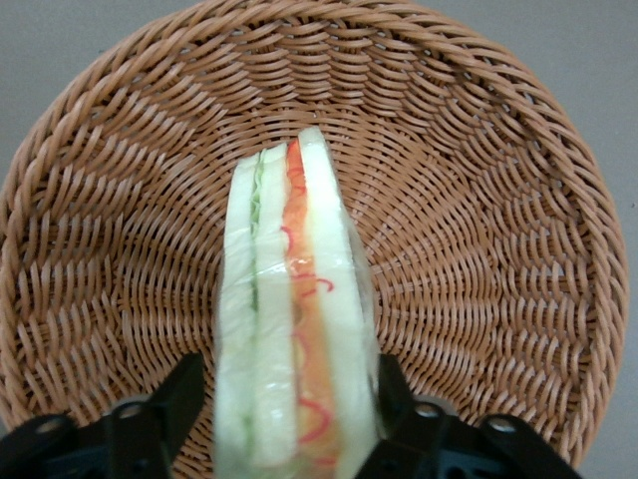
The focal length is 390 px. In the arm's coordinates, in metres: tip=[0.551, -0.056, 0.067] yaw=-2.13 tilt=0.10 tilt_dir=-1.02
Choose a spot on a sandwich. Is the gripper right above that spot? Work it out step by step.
Sandwich: pixel (299, 319)
Going straight down, the gripper lands at: (293, 368)
Gap right in the picture ≈ 0.003 m
Gap up in the picture ≈ 0.027 m
Picture right, in the arm's axes = (cos(yaw), sin(yaw)) = (cos(-2.13), sin(-2.13)) = (-0.531, -0.848)
Picture up, in the arm's axes = (-sin(yaw), cos(yaw)) = (0.848, -0.531)
Move = gap right * picture right + gap up * picture up = 0.003 * (-0.531, -0.848) + 0.027 * (0.848, -0.531) = (0.021, -0.017) m
New position = tip + move = (0.551, -0.056) + (0.021, -0.017) = (0.572, -0.073) m
Distance to move = sqrt(0.021^2 + (-0.017)^2) = 0.027 m
Lined up (within 0.02 m)? 0.027 >= 0.02, so no
